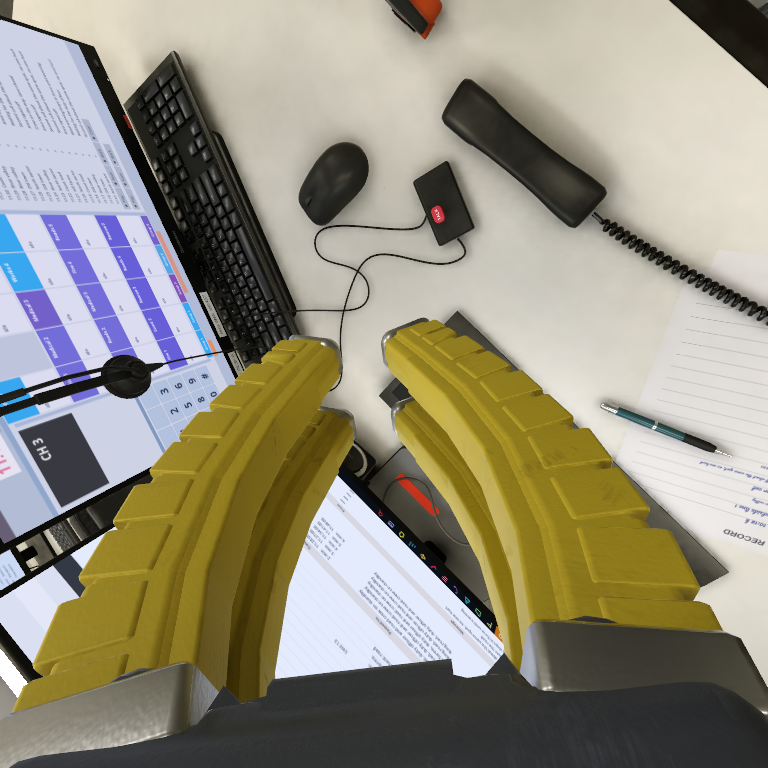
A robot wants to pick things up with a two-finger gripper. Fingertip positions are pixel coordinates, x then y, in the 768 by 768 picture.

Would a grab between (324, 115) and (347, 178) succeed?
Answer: No

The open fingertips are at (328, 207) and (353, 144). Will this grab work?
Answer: No

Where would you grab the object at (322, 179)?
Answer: [[309, 167], [343, 221]]

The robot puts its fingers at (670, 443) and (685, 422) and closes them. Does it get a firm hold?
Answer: Yes

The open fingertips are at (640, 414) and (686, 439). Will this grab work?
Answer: No

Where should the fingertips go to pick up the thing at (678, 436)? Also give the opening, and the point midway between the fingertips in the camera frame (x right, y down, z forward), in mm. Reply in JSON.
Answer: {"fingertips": [[656, 438], [671, 415]], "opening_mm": 32, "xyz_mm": [323, 50, 468]}

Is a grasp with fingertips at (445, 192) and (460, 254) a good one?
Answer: No

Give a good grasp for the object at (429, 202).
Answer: [[421, 219], [471, 190]]

